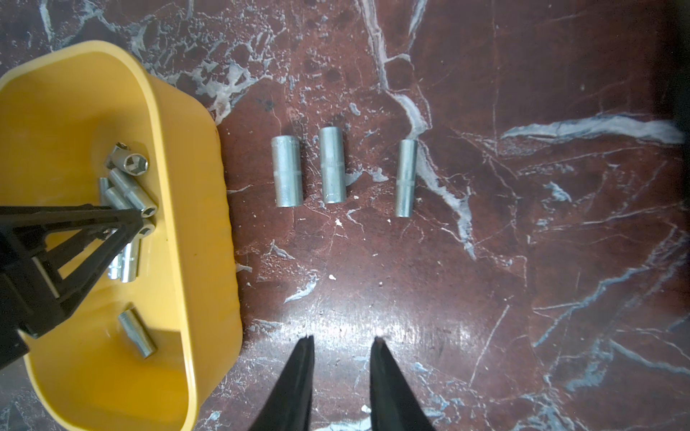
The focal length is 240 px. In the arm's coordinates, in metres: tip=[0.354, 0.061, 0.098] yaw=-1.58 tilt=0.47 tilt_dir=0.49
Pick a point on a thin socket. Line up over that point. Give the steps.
Thin socket: at (331, 153)
Spot straight below the gripper: (369, 279)
Offset right in the image ~ -0.025 m
Offset up in the image ~ 0.084 m
Image right, in the arm's axes = (cos(yaw), sin(yaw)) = (cos(-1.58), sin(-1.58)) = (-0.009, -1.000)
Image up, in the arm's axes = (-sin(yaw), cos(yaw)) = (1.000, -0.009)
Move = offset right * image right + offset up * image up = -0.025 * (-0.009, -1.000) + 0.084 * (1.000, -0.009) = (0.084, 0.024) m
Goal = tip + move = (0.354, 0.061) + (0.084, 0.024) = (0.438, 0.085) m
Length of the move = sqrt(0.084**2 + 0.024**2) = 0.087 m
Lined up before the move (within 0.02 m)? 0.087 >= 0.02, so no
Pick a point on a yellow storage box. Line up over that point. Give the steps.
Yellow storage box: at (82, 99)
Spot straight below the gripper: (369, 279)
Offset right in the image ~ -0.225 m
Offset up in the image ~ 0.127 m
Image right, in the arm's axes = (cos(yaw), sin(yaw)) = (cos(-1.58), sin(-1.58)) = (-0.009, -1.000)
Image up, in the arm's axes = (-sin(yaw), cos(yaw)) = (1.000, -0.009)
Move = offset right * image right + offset up * image up = -0.225 * (-0.009, -1.000) + 0.127 * (1.000, -0.009) = (0.129, 0.224) m
Goal = tip + move = (0.354, 0.061) + (0.129, 0.224) = (0.483, 0.285) m
Length of the move = sqrt(0.129**2 + 0.224**2) = 0.258 m
Lined up before the move (within 0.02 m)? 0.258 >= 0.02, so no
